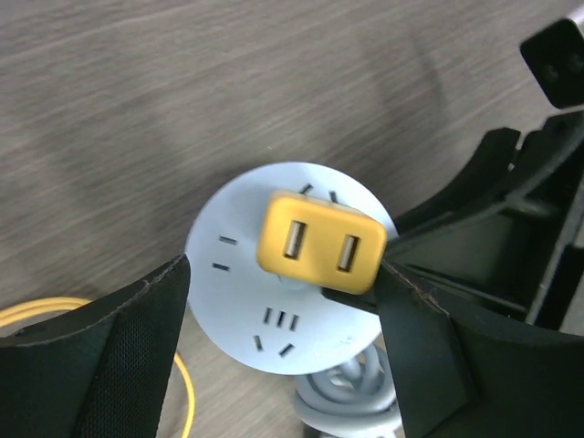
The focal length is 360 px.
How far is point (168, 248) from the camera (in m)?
0.181
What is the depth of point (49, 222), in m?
0.159
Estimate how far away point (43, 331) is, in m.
0.075
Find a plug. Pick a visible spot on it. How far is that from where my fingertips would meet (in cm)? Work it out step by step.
Where the fingertips would meet: pixel (284, 265), depth: about 14.9 cm
Plug: pixel (319, 242), depth: about 11.5 cm
Ahead = object depth - fingertip depth = 11.5 - 14.9 = -3.4 cm
Right of the fingertips: about 1.2 cm
Down from the fingertips: about -1.1 cm
Straight-line distance = sqrt(ahead^2 + right^2 + down^2) = sqrt((-3.4)^2 + 1.2^2 + (-1.1)^2) = 3.8 cm
